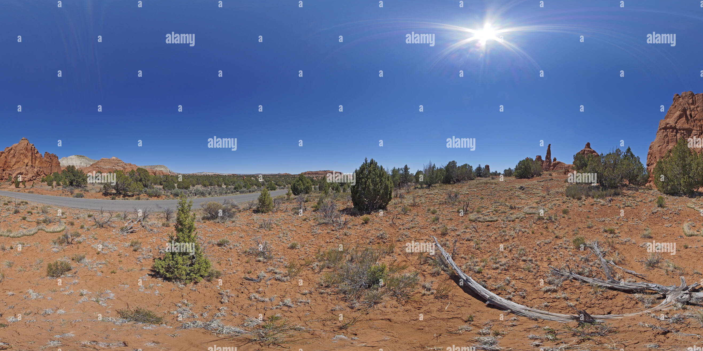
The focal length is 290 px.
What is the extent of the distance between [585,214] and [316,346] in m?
18.2

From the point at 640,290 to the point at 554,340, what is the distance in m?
4.20

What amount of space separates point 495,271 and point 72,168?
7771 centimetres

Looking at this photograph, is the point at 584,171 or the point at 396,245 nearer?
the point at 396,245

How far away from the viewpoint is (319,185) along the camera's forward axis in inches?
1567

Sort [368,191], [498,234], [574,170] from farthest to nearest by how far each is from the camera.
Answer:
[574,170], [368,191], [498,234]

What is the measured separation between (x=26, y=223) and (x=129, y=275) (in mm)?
10426

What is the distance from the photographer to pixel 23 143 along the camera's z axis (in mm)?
63730

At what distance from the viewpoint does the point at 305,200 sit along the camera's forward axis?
84.9ft

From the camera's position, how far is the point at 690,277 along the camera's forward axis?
339 inches

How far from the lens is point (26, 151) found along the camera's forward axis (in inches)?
2488

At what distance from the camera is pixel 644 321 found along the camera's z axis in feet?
20.4

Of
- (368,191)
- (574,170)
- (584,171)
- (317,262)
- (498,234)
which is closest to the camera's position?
(317,262)

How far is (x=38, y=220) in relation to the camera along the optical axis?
14362mm

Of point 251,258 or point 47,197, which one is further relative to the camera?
point 47,197

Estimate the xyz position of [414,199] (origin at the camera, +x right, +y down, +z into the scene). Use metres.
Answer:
(4.78, 1.93, 22.77)

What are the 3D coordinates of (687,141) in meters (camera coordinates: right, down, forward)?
(31.89, -3.14, 29.08)

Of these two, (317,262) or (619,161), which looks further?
(619,161)

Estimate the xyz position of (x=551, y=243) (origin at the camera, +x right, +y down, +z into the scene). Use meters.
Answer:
(8.12, 2.79, 12.20)

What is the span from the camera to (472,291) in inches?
335

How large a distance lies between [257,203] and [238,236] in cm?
1104

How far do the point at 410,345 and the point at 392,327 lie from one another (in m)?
1.01

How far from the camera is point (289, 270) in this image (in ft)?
32.9
